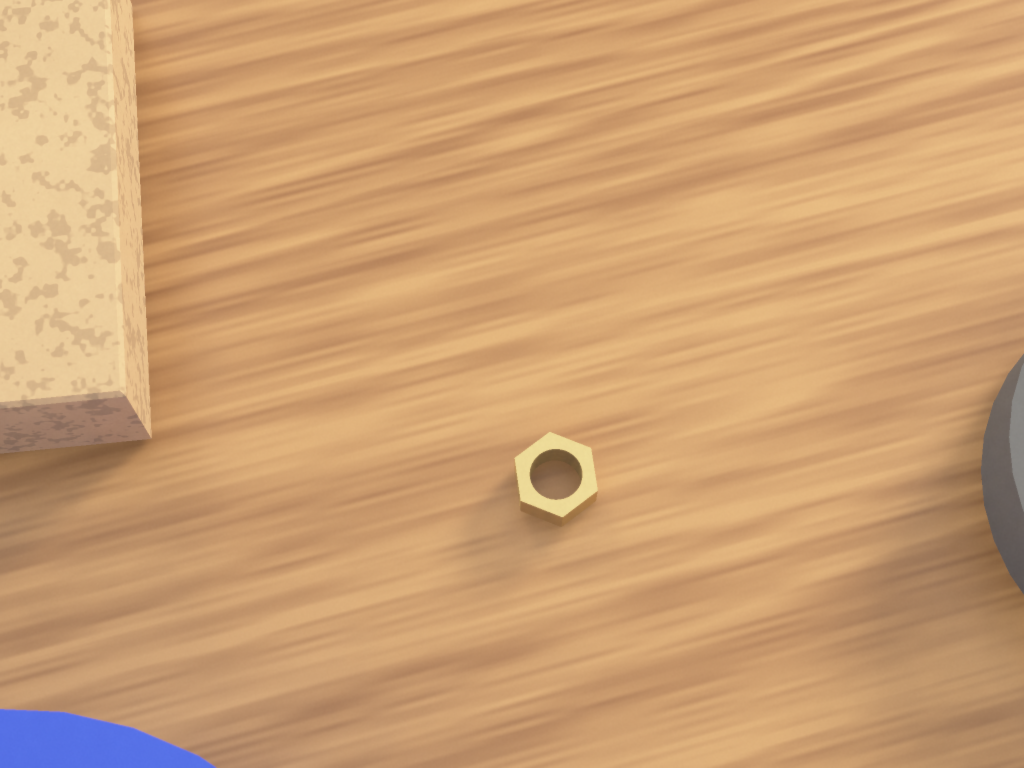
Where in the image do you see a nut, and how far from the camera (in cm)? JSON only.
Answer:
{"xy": [565, 454], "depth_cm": 31.6}

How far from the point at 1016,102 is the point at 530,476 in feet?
0.370

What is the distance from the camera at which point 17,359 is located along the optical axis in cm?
30.0

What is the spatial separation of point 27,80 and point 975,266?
166mm

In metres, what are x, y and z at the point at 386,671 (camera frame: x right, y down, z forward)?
(-0.020, 0.047, 0.309)

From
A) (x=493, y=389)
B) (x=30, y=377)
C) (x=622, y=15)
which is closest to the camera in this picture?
(x=30, y=377)

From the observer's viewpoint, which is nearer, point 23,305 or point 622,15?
point 23,305

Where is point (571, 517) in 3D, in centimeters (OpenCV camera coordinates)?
(1.0, 2.2, 31.5)

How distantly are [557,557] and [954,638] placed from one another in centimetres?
6.7

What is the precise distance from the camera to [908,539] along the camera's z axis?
0.316 m

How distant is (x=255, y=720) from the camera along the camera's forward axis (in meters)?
0.306

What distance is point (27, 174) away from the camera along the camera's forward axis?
31.1cm

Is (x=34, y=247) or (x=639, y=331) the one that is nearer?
(x=34, y=247)

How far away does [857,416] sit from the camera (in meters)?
0.323

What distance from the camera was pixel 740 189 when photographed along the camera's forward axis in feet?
1.105

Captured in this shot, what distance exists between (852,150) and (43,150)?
0.462ft

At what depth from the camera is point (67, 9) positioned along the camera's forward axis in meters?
0.320

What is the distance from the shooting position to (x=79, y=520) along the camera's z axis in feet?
1.040
